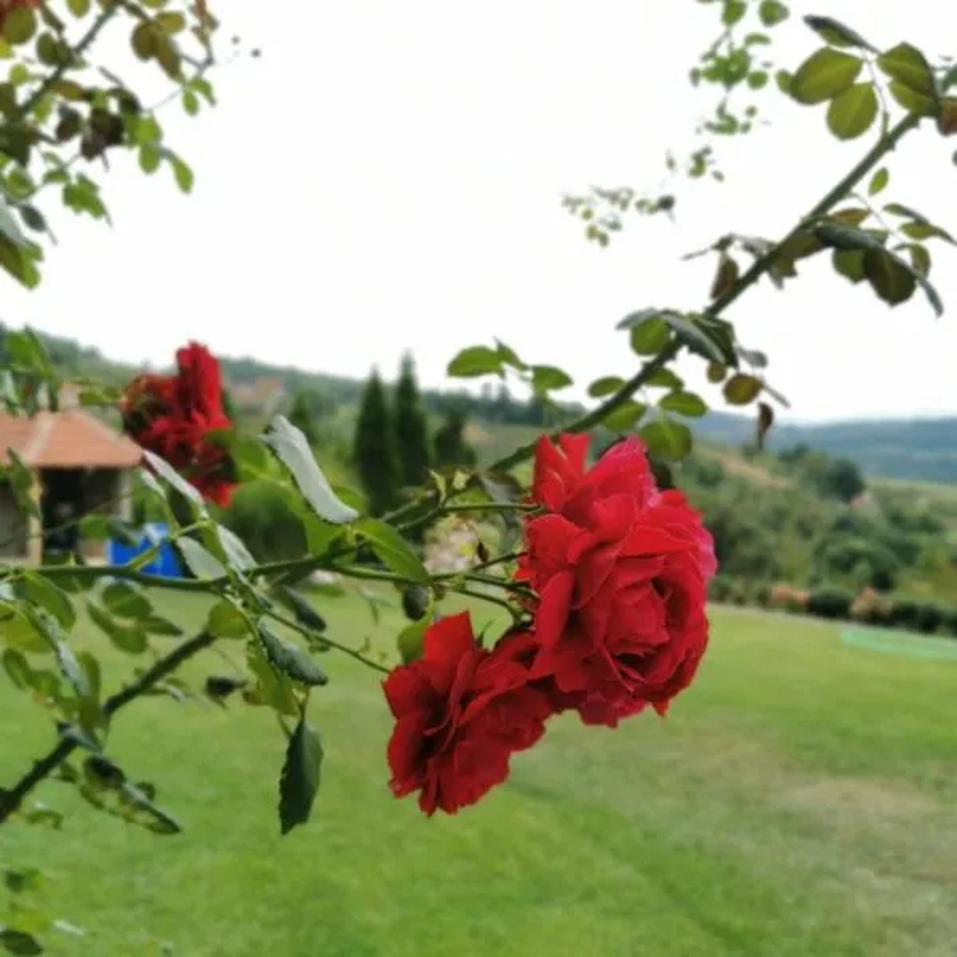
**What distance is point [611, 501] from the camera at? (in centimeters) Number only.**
67.5

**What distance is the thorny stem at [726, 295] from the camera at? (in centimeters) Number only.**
88.5

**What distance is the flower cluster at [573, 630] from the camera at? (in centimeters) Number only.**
67.4

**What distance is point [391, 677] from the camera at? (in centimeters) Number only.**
69.9

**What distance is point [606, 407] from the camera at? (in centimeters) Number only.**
87.9

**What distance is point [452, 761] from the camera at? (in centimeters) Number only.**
69.2

